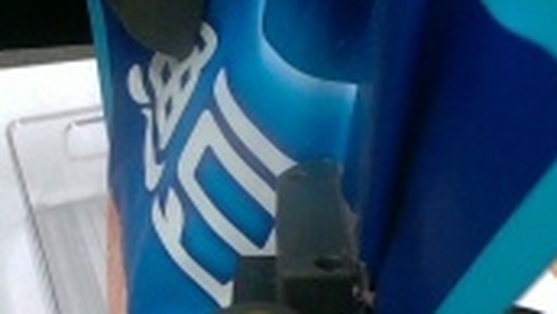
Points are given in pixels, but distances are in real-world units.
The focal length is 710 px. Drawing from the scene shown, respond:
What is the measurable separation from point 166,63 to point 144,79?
11mm

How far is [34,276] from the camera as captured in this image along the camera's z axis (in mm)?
450

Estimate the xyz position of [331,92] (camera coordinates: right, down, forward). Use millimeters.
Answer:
(7, -9, 99)

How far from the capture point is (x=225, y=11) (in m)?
0.135

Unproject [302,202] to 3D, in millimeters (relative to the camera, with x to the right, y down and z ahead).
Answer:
(3, 6, 93)

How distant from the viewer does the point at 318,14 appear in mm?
93

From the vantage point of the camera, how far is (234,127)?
12.7 cm

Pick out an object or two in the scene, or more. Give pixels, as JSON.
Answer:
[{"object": "pouch", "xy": [493, 56]}]

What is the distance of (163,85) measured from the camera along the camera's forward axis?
0.156 m

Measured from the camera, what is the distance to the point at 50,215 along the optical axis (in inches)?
19.33

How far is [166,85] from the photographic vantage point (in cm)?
15.5

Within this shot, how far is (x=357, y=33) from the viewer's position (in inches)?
3.67

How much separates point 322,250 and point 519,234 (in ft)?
0.110
